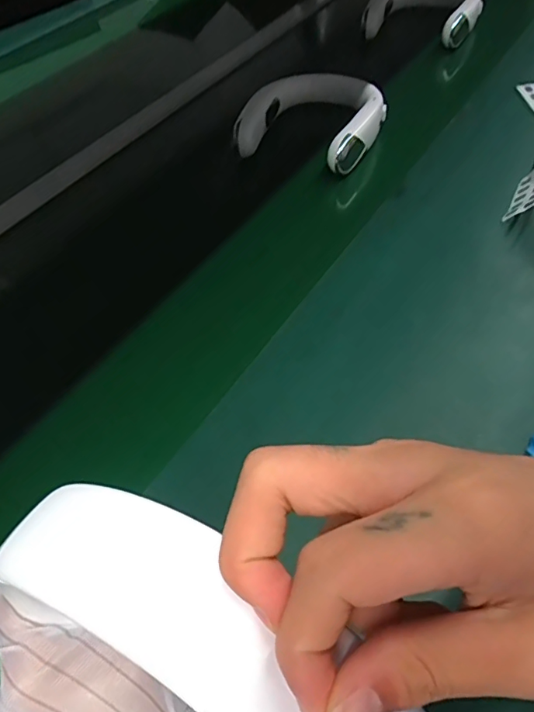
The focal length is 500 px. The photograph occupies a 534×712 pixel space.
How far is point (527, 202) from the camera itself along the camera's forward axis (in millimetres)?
566

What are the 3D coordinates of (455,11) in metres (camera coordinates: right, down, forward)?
(0.349, -0.640, 0.934)

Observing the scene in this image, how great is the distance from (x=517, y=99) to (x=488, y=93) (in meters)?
0.05

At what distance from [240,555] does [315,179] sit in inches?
25.04

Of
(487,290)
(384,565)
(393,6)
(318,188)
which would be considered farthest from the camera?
(393,6)

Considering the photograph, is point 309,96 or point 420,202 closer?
point 420,202

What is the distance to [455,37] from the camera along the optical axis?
0.93m

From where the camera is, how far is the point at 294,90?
0.76 metres

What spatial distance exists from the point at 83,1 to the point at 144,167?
478 mm

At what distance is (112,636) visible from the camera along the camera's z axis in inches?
5.58

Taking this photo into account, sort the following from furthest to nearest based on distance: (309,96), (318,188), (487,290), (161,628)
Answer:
(309,96) > (318,188) > (487,290) > (161,628)

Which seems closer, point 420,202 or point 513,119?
point 420,202

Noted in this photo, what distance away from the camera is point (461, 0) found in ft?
3.06

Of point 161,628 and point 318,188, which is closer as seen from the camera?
point 161,628

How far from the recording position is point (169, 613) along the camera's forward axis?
146 millimetres

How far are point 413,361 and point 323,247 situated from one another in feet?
1.02

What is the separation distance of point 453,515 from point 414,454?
0.085ft

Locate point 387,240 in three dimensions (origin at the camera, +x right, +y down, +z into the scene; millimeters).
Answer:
(138, -133, 577)

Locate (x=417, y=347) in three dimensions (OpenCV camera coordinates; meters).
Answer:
(0.146, -0.009, 0.486)

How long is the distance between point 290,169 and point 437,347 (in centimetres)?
48.0

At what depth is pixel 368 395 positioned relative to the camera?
0.47m

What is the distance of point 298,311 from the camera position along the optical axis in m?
0.49

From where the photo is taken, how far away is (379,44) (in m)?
1.07
